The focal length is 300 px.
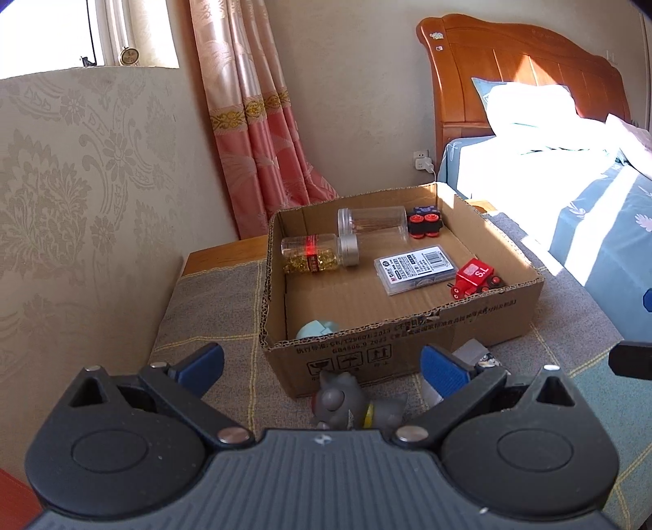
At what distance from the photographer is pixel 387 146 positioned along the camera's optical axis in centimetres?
140.7

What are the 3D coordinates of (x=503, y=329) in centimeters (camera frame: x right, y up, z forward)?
(17.1, -5.3, 24.8)

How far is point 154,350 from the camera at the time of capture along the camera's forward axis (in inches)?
13.26

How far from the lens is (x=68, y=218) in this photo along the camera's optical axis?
224mm

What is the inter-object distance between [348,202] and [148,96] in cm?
40.8

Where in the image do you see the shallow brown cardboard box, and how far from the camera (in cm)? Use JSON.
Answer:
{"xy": [407, 339], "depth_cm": 23.2}

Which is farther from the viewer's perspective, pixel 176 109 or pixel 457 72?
pixel 457 72

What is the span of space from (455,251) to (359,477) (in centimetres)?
37.7

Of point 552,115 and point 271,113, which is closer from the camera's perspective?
point 271,113

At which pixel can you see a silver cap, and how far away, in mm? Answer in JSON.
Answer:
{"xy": [349, 250], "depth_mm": 358}

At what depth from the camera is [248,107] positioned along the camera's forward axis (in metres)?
0.734

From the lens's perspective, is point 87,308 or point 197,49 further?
point 197,49

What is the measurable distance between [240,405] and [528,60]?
6.102 ft

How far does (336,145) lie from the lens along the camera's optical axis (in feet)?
4.508

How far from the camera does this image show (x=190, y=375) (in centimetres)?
10.3

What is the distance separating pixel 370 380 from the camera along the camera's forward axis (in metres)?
0.262

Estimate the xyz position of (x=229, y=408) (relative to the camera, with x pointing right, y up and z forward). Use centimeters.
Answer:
(-8.8, -12.9, 26.1)

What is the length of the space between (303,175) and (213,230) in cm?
52.0

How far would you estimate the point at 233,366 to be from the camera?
300 mm
